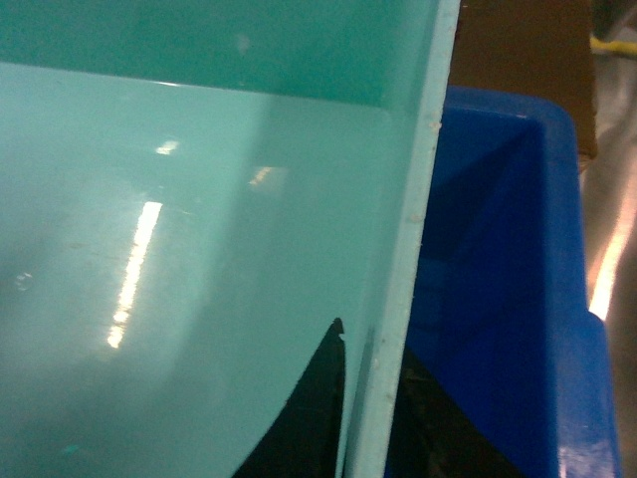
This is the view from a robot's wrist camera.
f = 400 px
Point (537, 144) appears at a camera distance of 195 mm.
The distance from the camera to point (571, 276) is 175 mm.
Point (23, 307) sits 165 mm from the camera.
Going straight from point (134, 81) to point (225, 150) covers 59 mm.
